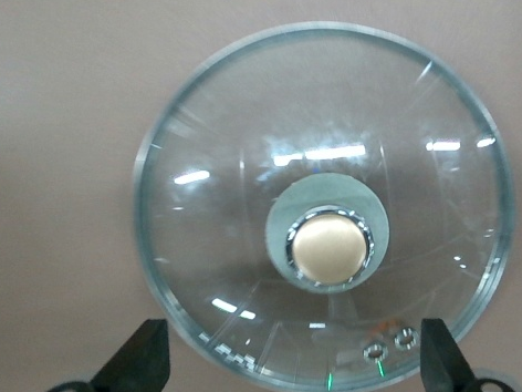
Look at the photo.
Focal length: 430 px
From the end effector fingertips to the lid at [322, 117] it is 0.140 m.
